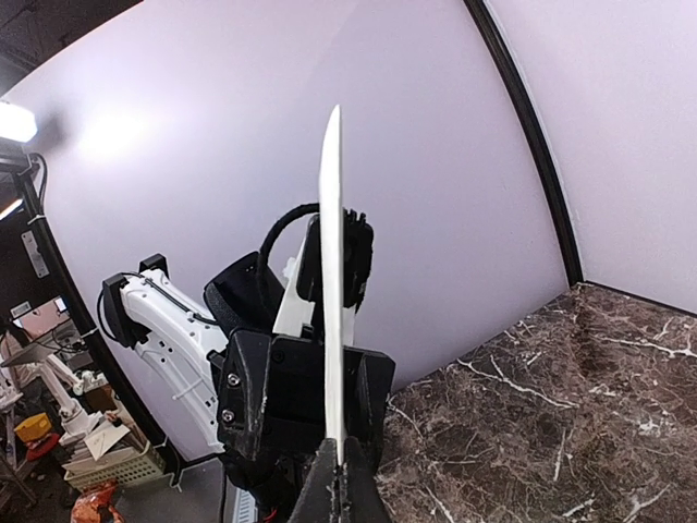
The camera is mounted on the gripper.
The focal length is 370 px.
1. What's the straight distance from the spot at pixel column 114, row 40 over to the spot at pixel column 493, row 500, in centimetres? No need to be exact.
98
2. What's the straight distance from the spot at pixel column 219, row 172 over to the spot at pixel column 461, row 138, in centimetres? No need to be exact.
47
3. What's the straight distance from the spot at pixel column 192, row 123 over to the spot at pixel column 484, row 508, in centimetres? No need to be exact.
75
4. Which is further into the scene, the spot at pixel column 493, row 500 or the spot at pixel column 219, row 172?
spot at pixel column 219, row 172
